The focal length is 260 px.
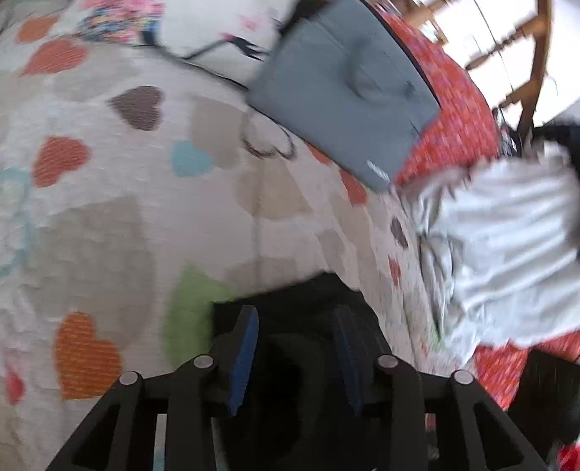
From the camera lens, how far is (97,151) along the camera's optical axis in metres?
0.187

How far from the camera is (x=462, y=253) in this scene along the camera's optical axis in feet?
1.889

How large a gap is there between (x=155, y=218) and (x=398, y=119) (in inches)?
19.87

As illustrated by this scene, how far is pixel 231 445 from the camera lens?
0.458 ft

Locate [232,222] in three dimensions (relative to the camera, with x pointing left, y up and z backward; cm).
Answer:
(6.0, 1.4, -26.2)

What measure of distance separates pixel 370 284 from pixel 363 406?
353 millimetres

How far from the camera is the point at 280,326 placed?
0.209 m

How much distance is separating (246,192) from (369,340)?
239 millimetres

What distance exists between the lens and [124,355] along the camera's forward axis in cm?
13.8

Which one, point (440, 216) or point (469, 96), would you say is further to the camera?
point (440, 216)

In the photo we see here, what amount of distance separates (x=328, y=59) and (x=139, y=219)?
1.261 feet

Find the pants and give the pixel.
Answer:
[297,401]

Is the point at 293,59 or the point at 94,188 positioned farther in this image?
the point at 293,59

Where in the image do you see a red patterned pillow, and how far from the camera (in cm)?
[451, 114], 50.9 cm

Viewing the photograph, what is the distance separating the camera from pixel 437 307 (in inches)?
20.64

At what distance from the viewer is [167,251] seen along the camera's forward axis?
0.659 feet

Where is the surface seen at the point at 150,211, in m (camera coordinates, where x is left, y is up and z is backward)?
(0.125, 0.022, -0.206)

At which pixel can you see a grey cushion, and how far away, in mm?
[347,100], 421 mm

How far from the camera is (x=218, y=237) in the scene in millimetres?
242

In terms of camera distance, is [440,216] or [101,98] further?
[440,216]

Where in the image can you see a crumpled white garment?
(519, 247)
